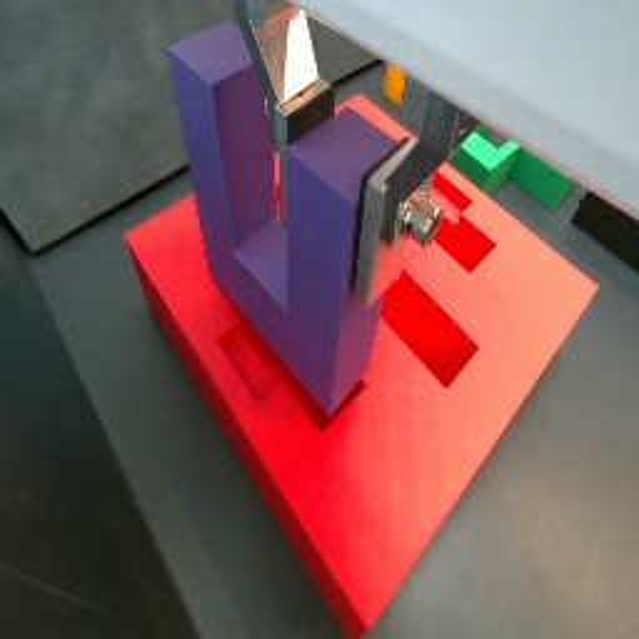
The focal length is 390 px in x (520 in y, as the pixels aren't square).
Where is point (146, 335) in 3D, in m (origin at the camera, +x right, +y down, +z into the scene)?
(-0.124, 0.008, 0.291)

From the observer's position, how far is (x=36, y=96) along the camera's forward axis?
31.2cm

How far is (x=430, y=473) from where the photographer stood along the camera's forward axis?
19.7 cm

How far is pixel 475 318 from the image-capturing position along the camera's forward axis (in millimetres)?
244

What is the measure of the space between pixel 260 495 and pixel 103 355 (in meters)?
0.141

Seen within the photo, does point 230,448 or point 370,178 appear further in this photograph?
point 230,448

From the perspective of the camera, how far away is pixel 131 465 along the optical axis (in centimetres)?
24.4

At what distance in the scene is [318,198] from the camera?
0.129 meters

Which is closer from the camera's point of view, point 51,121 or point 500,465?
point 500,465

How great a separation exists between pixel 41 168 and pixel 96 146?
0.044 meters

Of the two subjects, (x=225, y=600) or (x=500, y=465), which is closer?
(x=225, y=600)

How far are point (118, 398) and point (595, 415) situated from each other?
335 mm

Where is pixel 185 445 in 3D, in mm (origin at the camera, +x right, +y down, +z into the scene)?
(-82, 60, 252)

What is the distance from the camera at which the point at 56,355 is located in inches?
10.21

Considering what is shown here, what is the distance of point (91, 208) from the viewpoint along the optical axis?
337 millimetres

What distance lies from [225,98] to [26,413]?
15.0 centimetres

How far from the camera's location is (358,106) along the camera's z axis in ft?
1.138

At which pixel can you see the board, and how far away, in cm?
(440, 430), 20.8 cm

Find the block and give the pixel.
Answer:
(280, 238)
